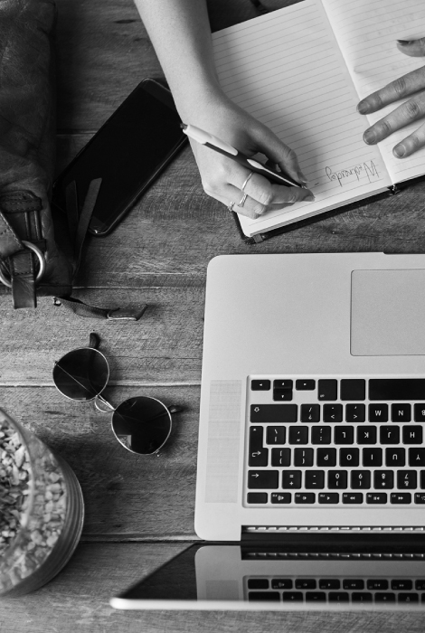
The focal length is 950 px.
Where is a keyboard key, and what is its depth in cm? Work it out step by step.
Location: (273, 413)
Edges: (250, 414), (297, 412)
Apparent size = √((297 − 250)² + (414 − 412)²) = 47 px
Real size ≈ 4.0 cm
Depth = focal length × real size / apparent size = 950 × 4.0 / 47 = 80.9 cm
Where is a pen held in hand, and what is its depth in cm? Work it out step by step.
Location: (238, 156)
Edges: (181, 126), (305, 187)
Apparent size = √((305 − 181)² + (187 − 126)²) = 138 px
Real size ≈ 11.4 cm
Depth = focal length × real size / apparent size = 950 × 11.4 / 138 = 78.5 cm
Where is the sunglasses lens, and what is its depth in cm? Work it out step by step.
Location: (142, 424)
Edges: (114, 411), (167, 437)
Apparent size = √((167 − 114)² + (437 − 411)²) = 59 px
Real size ≈ 5.2 cm
Depth = focal length × real size / apparent size = 950 × 5.2 / 59 = 83.7 cm
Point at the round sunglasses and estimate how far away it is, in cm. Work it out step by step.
Location: (128, 415)
Edges: (62, 356), (164, 443)
Apparent size = √((164 − 62)² + (443 − 356)²) = 134 px
Real size ≈ 11.8 cm
Depth = focal length × real size / apparent size = 950 × 11.8 / 134 = 83.7 cm
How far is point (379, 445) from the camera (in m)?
0.79
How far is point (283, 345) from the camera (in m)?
0.83
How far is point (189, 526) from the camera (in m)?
0.82
